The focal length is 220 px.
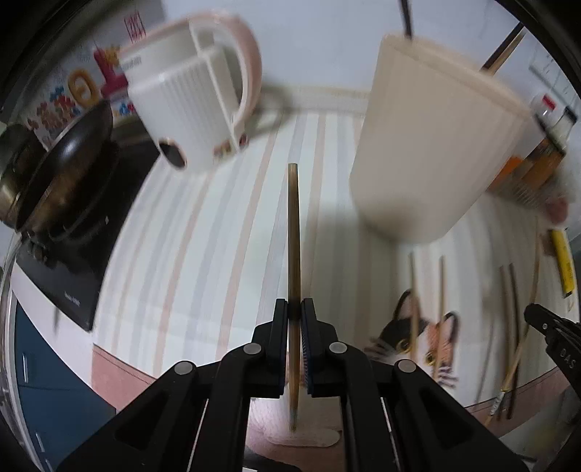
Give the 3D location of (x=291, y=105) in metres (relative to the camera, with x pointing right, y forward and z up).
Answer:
(-0.003, 0.357, 0.268)

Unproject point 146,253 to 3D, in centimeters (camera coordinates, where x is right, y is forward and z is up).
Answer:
(-20.8, 26.5, -0.9)

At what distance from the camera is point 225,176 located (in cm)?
30.9

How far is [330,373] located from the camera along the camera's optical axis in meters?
0.07

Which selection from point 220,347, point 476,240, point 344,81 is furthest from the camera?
point 344,81

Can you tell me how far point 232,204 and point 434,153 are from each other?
24.4 cm

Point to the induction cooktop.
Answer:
(76, 291)

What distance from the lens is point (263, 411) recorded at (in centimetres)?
17.9

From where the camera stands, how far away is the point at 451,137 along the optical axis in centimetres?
10.7

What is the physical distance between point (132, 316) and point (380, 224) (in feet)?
1.08

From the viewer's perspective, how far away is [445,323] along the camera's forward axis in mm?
202

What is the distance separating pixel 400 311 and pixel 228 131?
33.0 cm

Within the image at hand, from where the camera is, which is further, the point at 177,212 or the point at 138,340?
the point at 177,212

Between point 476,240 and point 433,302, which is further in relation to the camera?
point 476,240

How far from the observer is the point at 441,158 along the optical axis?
12.6cm

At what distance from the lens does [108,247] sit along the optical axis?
0.27 metres

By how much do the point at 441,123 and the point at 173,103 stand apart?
0.28 m

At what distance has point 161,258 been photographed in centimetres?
26.0
